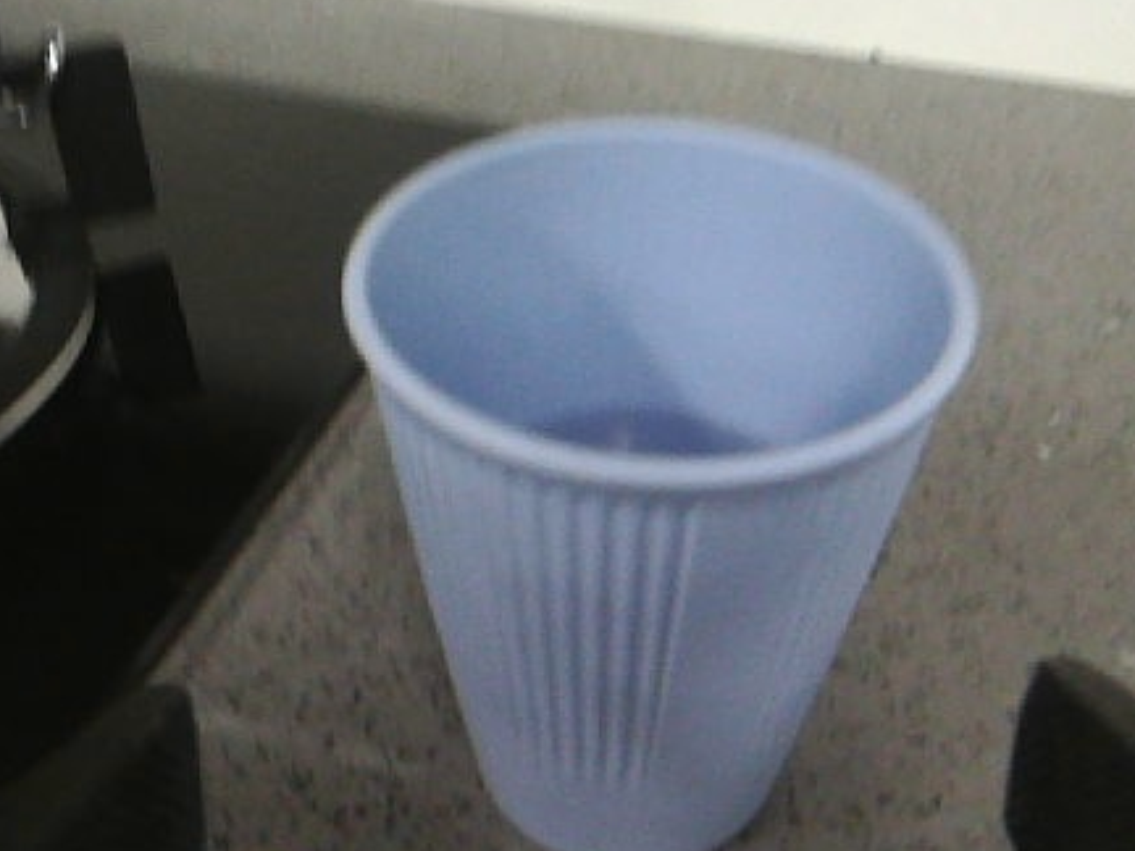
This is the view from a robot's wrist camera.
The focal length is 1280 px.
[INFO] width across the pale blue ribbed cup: 3.0 inches.
